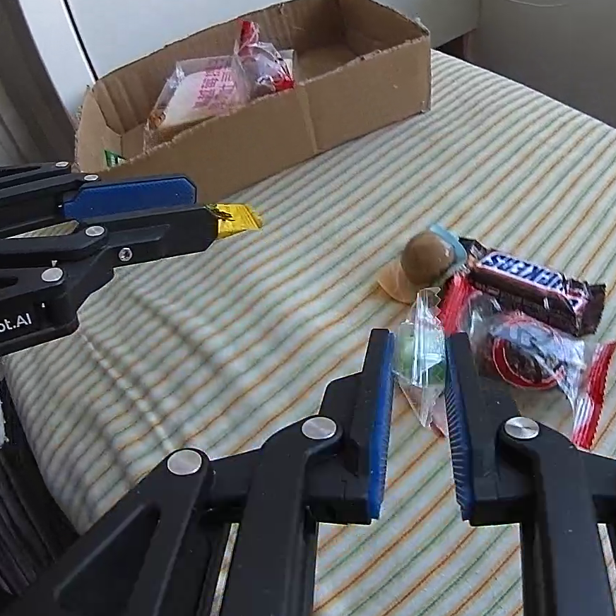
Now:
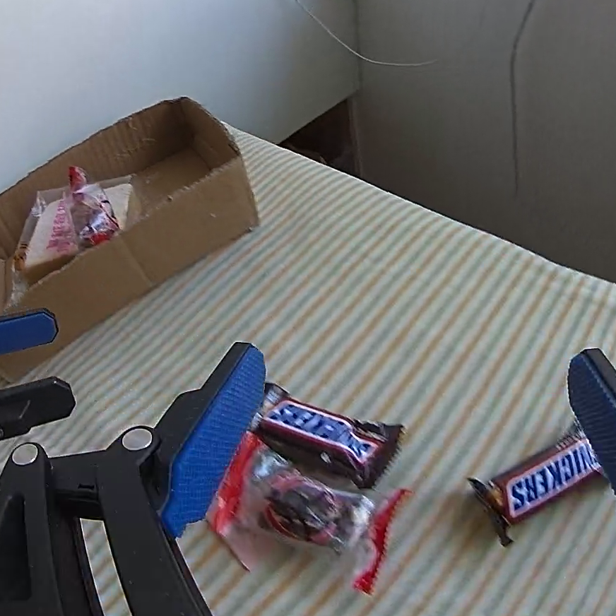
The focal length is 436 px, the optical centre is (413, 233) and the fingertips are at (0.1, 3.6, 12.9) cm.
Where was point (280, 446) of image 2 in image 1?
[494, 294]
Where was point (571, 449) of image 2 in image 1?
out of view
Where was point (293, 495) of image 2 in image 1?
[523, 334]
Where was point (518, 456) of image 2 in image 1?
out of view
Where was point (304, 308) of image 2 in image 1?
[491, 178]
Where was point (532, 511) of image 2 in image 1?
out of view
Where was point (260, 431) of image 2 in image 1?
[472, 278]
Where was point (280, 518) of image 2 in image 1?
[510, 358]
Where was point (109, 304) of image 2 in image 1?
[267, 167]
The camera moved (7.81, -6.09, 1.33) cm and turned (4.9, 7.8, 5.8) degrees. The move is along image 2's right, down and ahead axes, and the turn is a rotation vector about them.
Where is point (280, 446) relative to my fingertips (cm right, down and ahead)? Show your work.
Match in image 1: (494, 294)
Lens distortion: too large to triangulate
Depth by eye: about 18.3 cm
Right of the camera: about -6.3 cm
Down from the camera: about 10.2 cm
Offset = (right, down, depth) - fingertips = (-6.3, 10.2, 18.3) - (0.1, 3.6, 12.9) = (-6.4, 6.6, 5.4) cm
Between the fingers? no
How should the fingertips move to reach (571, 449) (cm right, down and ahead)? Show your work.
Match in image 1: out of view, so can't triangulate
Depth by eye: about 18.0 cm
Right of the camera: about 7.6 cm
Down from the camera: about 10.3 cm
Offset = (right, down, depth) - fingertips = (7.6, 10.3, 18.0) - (0.1, 3.6, 12.9) = (7.5, 6.7, 5.1) cm
Between the fingers? no
